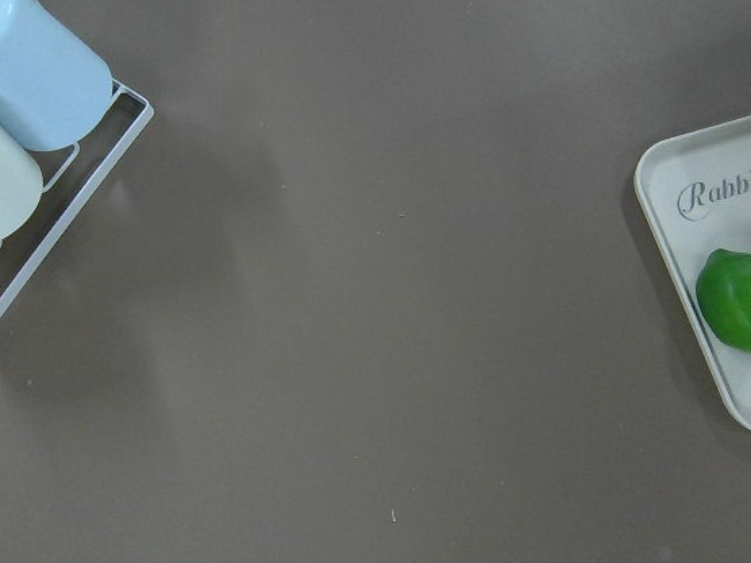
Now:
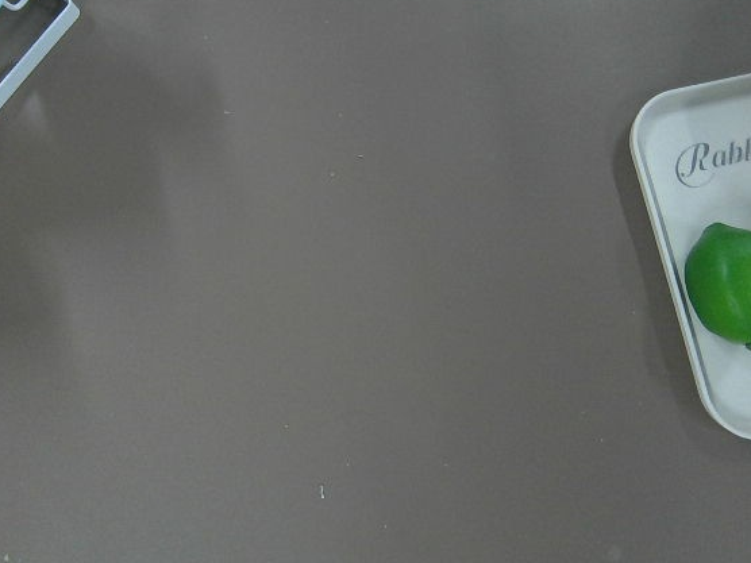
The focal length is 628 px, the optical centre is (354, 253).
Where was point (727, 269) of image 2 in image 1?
[732, 288]
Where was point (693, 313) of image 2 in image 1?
[708, 329]
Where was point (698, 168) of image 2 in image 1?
[697, 203]
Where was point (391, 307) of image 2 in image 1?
[440, 344]
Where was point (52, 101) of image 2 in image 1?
[134, 188]
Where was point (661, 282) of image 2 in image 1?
[676, 304]
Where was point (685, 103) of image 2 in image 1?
[678, 150]
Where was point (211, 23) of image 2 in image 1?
[265, 113]
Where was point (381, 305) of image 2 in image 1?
[432, 343]
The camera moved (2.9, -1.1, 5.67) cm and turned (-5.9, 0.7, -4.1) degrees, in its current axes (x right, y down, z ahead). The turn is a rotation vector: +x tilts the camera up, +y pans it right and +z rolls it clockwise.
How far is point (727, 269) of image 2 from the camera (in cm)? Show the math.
Same point in image 1: (732, 288)
Lens distortion: small
Without the rotation = (732, 288) rotated by (5.9, -0.7, 4.1) degrees = (720, 250)
Parallax in y = 250 - 269 = -19 px
Pixels from centre = 250 - 253 = -3 px
Depth = (focal length * move down - pixels from centre * move ahead) / parallax = (628 * (-1.1) - (-3) * 5.67) / (-19) = (-690.8 - (-17.01)) / (-19) = -673.79 / (-19) = 35.5 cm
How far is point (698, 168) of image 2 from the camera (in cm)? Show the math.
Same point in image 1: (697, 203)
Lens distortion: small
Without the rotation = (697, 203) rotated by (5.9, -0.7, 4.1) degrees = (696, 162)
Parallax in y = 162 - 168 = -6 px, too small to triangulate
Estimated depth: about 40.5 cm
